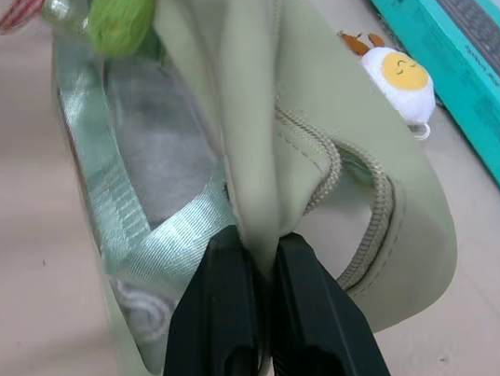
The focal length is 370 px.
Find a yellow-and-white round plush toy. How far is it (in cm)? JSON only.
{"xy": [405, 83], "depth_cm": 34.8}
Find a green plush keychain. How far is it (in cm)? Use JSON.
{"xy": [122, 8], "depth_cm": 13.6}
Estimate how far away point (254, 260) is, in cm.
7.9
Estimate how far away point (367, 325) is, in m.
0.066
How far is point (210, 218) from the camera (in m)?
0.107
